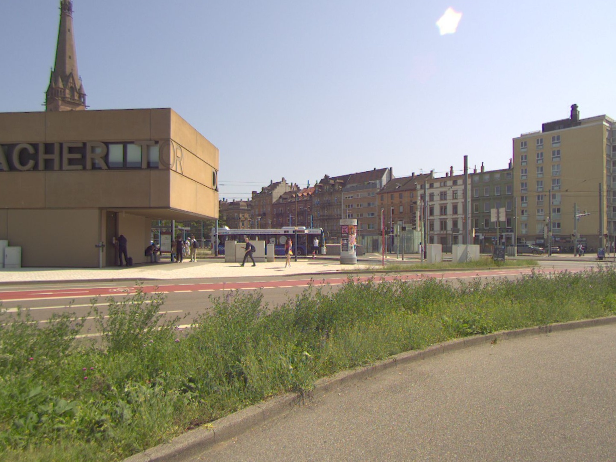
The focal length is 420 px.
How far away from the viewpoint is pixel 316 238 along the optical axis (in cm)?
4322

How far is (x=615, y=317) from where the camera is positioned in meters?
8.12

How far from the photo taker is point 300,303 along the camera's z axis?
5788mm

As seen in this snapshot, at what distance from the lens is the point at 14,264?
63.9 ft

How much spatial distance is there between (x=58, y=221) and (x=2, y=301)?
1267cm

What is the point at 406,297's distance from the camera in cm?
731

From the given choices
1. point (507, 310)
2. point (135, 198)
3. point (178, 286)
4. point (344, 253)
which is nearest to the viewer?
point (507, 310)

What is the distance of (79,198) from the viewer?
20.2 m

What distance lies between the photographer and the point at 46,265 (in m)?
19.1

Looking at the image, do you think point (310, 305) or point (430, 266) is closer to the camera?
point (310, 305)

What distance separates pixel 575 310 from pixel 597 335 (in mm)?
1245

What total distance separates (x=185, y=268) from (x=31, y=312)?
11355 millimetres

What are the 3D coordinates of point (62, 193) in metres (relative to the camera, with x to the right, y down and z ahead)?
(-12.12, -1.76, 20.32)

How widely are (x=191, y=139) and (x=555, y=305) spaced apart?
67.6ft

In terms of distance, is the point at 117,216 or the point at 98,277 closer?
the point at 98,277

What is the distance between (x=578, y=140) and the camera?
80.8 m

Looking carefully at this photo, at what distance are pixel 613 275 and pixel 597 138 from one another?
3248 inches

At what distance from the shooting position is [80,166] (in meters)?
20.3

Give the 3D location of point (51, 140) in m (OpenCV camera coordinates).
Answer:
(-12.74, -4.31, 20.40)

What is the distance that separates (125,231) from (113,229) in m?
1.11

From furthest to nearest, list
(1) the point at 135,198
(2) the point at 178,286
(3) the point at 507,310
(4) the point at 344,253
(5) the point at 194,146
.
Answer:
(4) the point at 344,253 > (5) the point at 194,146 > (1) the point at 135,198 > (2) the point at 178,286 > (3) the point at 507,310

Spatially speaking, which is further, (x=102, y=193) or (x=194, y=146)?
(x=194, y=146)

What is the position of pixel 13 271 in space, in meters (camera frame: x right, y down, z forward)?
(-11.38, 1.50, 15.77)
